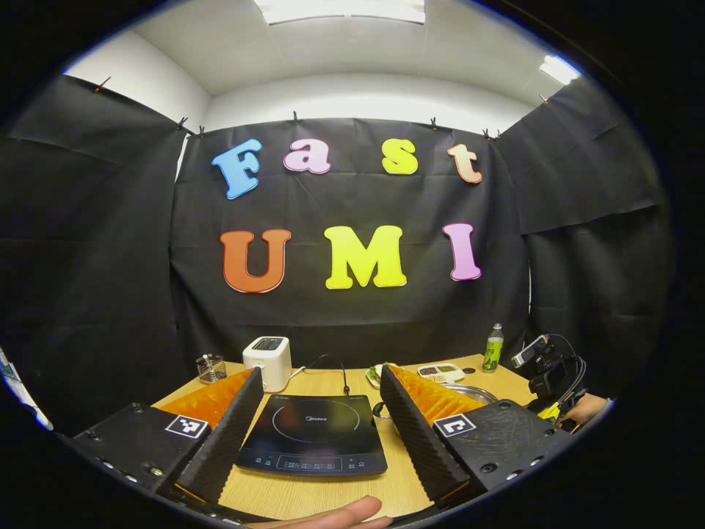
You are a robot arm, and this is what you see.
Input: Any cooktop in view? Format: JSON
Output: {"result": true}
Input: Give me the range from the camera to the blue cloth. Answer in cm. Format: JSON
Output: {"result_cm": null}
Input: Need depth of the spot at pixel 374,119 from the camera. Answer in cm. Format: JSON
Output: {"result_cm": 107.1}
